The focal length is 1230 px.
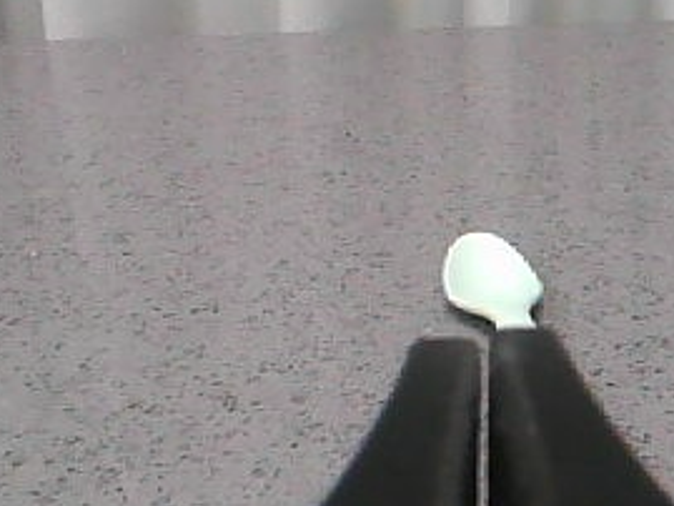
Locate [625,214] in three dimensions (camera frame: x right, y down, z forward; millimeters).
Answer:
(115, -15, 487)

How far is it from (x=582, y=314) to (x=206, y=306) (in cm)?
12.8

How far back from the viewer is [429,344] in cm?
11.3

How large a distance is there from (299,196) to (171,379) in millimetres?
146

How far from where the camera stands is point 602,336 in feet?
1.315

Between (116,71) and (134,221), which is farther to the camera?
(116,71)

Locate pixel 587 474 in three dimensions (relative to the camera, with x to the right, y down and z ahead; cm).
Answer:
(1.8, 1.6, 9.1)

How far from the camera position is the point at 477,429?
0.100 m

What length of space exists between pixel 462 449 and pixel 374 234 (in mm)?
388

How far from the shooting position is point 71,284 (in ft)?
1.514

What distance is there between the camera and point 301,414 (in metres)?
0.372

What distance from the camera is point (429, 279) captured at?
0.445 meters

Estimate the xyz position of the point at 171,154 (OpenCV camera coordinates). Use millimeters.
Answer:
(-75, -46, 580)

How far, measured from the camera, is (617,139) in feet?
1.864

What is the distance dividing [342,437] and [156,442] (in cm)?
5.1

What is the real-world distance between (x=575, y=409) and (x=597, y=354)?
0.978 feet

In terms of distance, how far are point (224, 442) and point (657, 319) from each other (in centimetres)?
14.8

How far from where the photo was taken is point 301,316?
1.395ft

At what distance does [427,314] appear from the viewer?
1.381 ft
